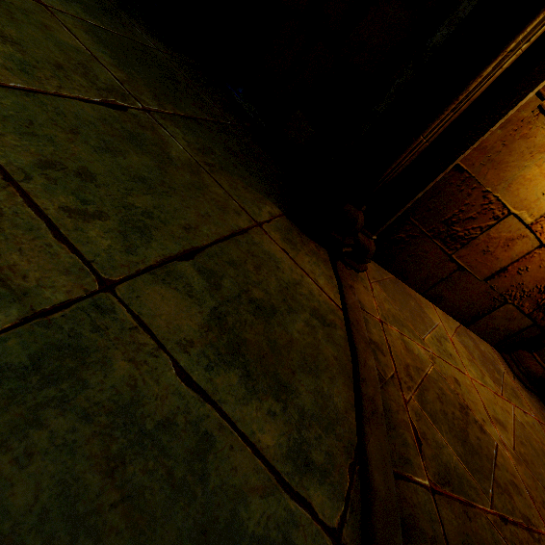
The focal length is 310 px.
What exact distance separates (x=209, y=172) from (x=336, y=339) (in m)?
1.36

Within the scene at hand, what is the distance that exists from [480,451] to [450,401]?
1.07ft

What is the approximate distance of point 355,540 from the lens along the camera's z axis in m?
1.04

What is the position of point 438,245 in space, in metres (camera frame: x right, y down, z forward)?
(1.64, -0.28, 3.01)

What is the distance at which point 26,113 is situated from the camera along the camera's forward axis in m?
1.38

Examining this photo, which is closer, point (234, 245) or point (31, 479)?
point (31, 479)

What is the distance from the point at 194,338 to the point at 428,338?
7.62 feet

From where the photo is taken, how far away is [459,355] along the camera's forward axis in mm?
2940

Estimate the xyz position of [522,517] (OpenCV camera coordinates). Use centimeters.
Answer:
(148, 144, 184)

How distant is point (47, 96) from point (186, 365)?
5.04ft

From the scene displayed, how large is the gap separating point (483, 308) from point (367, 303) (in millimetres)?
1971

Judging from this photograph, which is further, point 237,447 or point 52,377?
point 237,447

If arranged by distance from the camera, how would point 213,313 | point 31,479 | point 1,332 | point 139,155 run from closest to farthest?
1. point 31,479
2. point 1,332
3. point 213,313
4. point 139,155

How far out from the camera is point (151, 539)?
74 centimetres

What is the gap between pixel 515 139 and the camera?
237 centimetres

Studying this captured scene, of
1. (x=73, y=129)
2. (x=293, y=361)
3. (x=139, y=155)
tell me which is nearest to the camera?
(x=293, y=361)

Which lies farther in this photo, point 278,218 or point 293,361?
point 278,218

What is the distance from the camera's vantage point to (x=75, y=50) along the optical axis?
6.67 ft

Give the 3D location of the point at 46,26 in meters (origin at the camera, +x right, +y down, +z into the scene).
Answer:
(-1.48, -1.62, 2.00)

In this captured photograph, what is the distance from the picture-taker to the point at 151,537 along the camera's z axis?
0.74 meters

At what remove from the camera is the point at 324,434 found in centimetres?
124

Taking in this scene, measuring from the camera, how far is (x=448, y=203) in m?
2.74

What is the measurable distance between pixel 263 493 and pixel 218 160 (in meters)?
2.05
